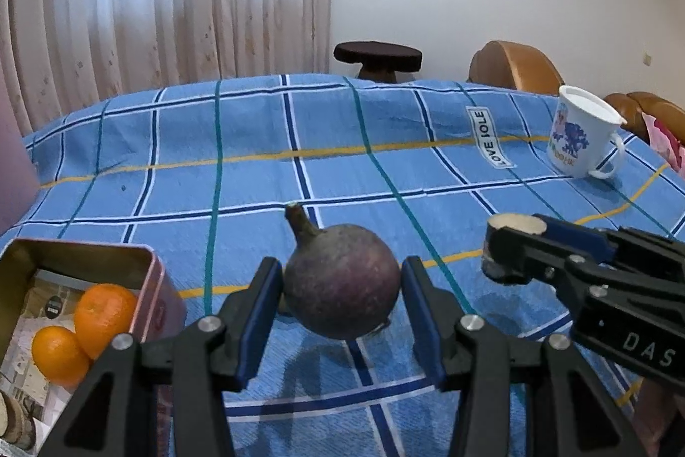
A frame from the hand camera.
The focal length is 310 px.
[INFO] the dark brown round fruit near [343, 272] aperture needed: 0.044 m
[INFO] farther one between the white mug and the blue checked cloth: the white mug
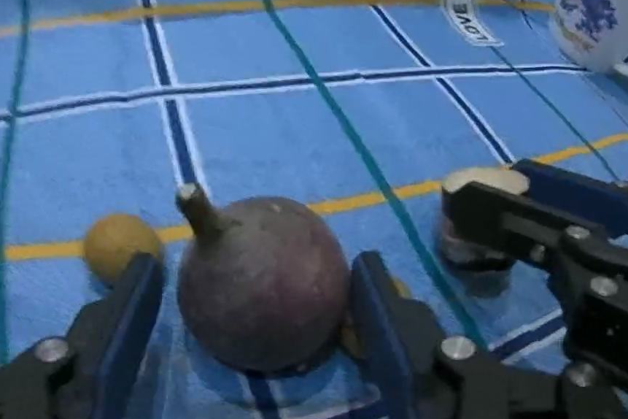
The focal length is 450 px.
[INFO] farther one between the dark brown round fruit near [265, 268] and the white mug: the white mug
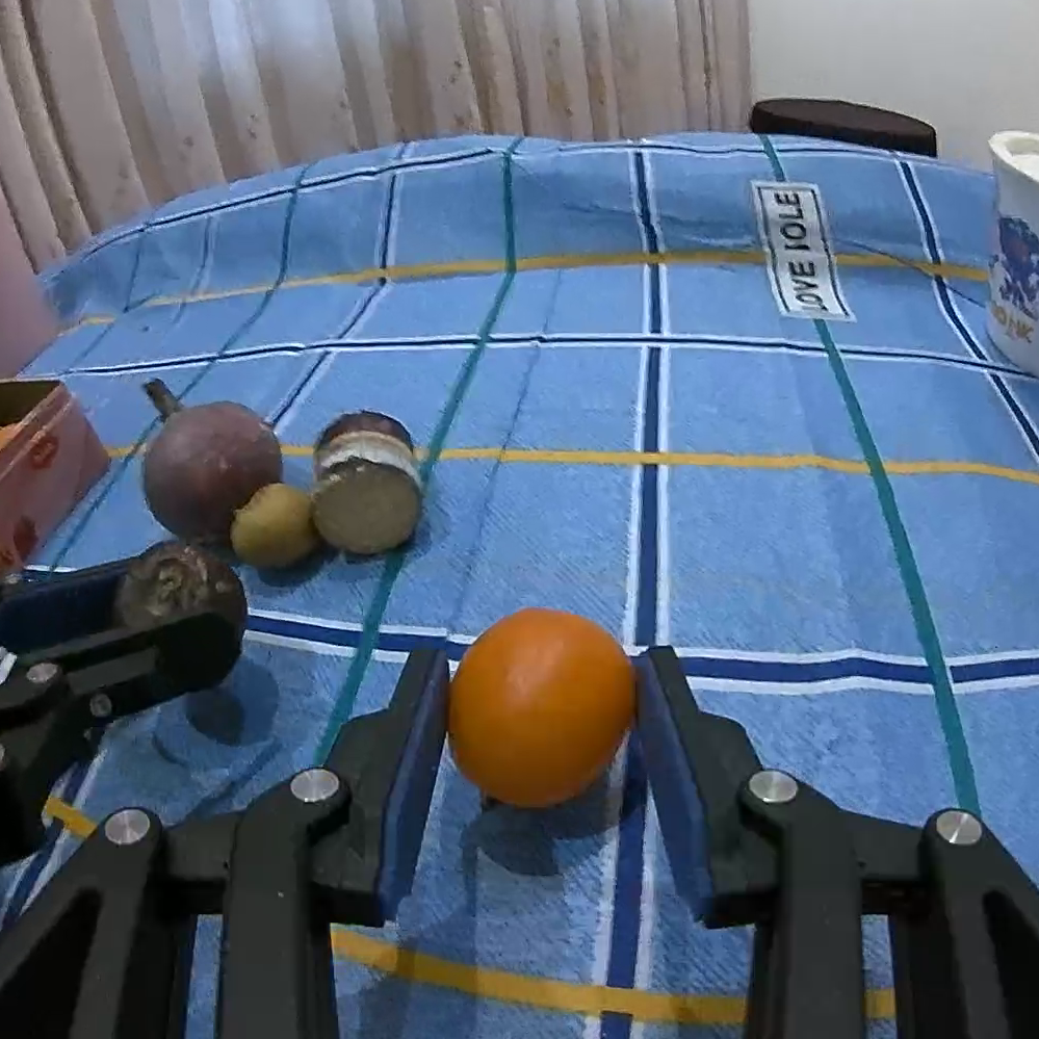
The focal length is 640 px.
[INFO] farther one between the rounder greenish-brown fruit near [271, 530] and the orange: the rounder greenish-brown fruit
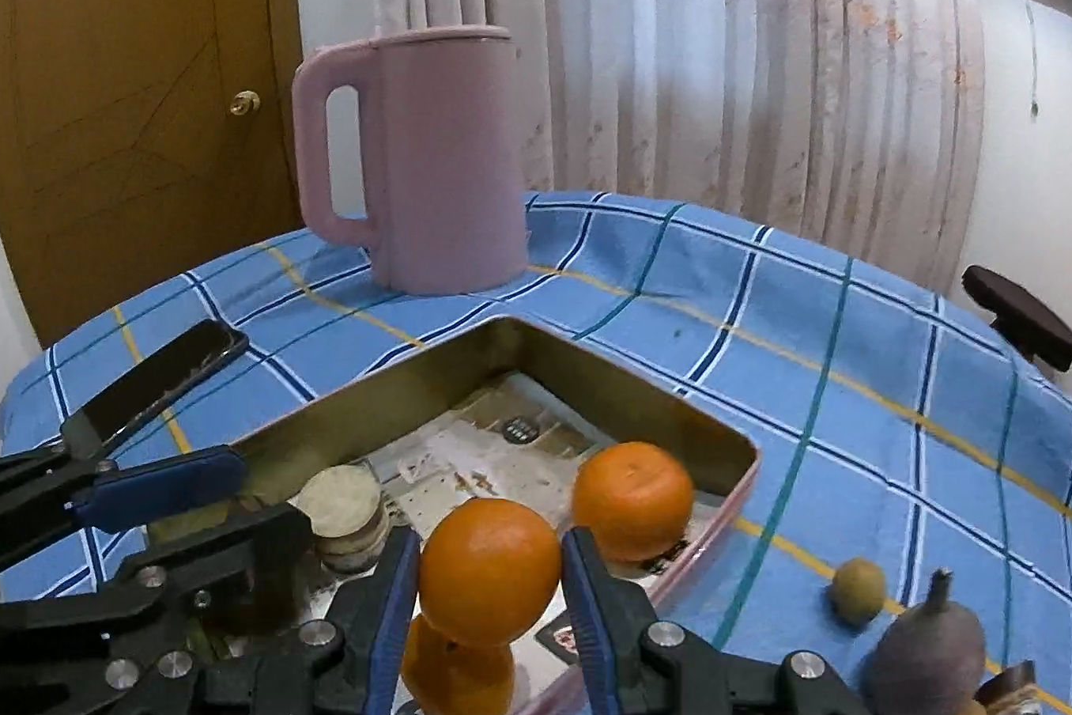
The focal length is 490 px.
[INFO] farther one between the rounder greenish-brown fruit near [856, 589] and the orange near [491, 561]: the rounder greenish-brown fruit
